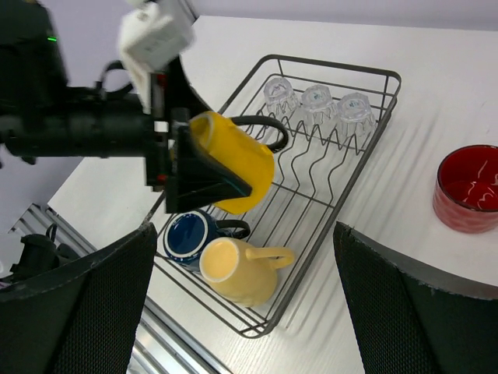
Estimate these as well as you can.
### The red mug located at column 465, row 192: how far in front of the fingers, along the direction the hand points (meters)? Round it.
About 0.18 m, forward only.

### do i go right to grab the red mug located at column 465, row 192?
yes

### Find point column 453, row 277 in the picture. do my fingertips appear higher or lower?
In the picture, the fingertips appear higher than point column 453, row 277.

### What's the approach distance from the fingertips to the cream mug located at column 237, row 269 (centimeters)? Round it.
About 8 cm, forward only.

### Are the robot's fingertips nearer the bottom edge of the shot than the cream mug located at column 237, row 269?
No.

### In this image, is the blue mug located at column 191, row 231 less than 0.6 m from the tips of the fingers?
yes

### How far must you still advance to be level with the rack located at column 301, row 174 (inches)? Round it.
Estimated 11 in.

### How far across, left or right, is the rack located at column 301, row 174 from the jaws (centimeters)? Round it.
10 cm right.

